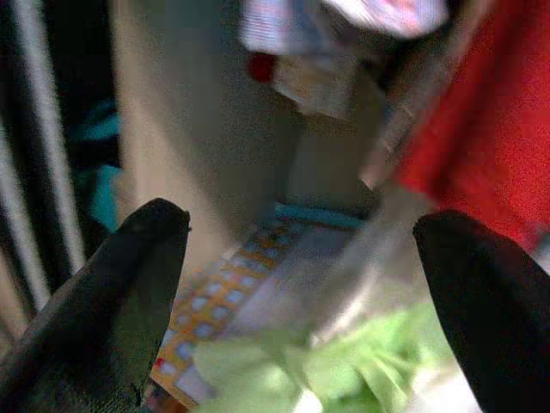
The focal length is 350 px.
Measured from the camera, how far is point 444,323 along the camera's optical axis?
0.282 feet

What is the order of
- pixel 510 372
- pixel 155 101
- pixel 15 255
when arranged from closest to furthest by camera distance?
pixel 510 372
pixel 15 255
pixel 155 101

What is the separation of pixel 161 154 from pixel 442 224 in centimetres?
44.3

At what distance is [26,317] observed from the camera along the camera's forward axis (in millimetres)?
348

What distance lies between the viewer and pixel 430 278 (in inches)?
3.67

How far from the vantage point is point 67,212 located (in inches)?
12.78

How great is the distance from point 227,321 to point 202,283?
0.334 ft

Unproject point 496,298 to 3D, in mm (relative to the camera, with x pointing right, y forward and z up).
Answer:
(42, 66, -18)

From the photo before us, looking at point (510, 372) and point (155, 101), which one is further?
point (155, 101)

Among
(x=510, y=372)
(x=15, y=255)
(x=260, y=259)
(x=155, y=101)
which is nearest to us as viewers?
(x=510, y=372)

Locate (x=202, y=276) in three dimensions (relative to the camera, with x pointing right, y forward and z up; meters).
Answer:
(-0.126, 0.602, -0.128)

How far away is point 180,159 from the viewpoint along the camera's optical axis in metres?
0.509

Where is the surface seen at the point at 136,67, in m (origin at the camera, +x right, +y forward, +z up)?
(-0.155, 0.387, 0.151)

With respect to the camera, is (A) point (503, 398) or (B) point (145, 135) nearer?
(A) point (503, 398)

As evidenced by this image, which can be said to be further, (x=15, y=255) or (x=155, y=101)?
(x=155, y=101)

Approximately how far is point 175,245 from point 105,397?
3.8cm

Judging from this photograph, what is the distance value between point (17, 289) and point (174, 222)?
330 millimetres

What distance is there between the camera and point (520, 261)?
0.068 meters

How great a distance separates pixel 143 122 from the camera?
1.411 feet

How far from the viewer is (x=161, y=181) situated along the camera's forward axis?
501mm

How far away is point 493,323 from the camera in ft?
0.220

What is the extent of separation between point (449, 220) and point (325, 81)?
350 mm
